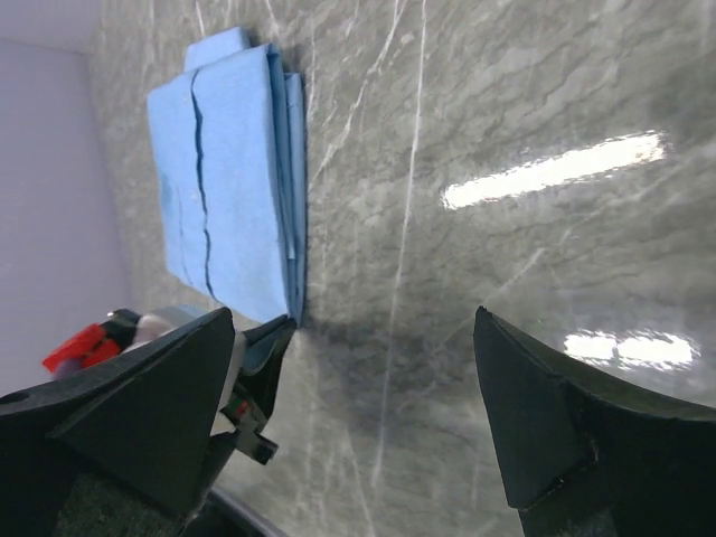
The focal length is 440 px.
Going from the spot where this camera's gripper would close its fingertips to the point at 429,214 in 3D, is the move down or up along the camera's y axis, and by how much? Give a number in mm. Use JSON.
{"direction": "up", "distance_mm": 47}

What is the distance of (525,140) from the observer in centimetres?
19.6

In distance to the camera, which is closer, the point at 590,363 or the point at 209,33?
the point at 590,363

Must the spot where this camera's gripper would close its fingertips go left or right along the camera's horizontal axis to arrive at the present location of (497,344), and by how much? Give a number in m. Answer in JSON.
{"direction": "right", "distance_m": 0.041}

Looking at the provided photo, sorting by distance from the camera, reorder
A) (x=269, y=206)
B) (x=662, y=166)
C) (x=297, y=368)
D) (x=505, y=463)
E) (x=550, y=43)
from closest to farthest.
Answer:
(x=505, y=463) < (x=662, y=166) < (x=550, y=43) < (x=269, y=206) < (x=297, y=368)

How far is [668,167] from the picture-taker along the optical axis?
0.158 meters

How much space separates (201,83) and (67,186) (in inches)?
20.81

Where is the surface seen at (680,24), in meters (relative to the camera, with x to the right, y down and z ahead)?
(0.107, -0.083, 0.149)

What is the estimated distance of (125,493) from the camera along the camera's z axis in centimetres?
8.4

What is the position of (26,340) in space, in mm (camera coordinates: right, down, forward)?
(-536, 117, 684)

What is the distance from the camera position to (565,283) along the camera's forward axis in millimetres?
193

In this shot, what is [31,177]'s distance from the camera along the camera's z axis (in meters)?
0.709

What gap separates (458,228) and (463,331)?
56 mm

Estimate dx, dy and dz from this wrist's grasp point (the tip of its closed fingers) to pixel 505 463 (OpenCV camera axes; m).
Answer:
(0.042, 0.034, -0.033)

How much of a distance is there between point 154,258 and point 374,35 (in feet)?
1.657

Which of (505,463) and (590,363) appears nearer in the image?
(505,463)

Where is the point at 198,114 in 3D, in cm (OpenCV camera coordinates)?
(-14.6, -13.2, 38.0)

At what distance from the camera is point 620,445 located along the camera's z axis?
2.44 inches

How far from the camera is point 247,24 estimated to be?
0.351 metres

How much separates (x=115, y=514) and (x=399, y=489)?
0.254 m

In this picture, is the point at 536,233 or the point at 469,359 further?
the point at 469,359

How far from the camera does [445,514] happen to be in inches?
10.70

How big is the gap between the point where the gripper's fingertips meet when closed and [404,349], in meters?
0.133

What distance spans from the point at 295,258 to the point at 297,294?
1.20 inches

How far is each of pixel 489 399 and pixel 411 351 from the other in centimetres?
14.2

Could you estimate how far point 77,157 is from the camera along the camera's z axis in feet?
2.464

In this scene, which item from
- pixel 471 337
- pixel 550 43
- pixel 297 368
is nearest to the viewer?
pixel 550 43
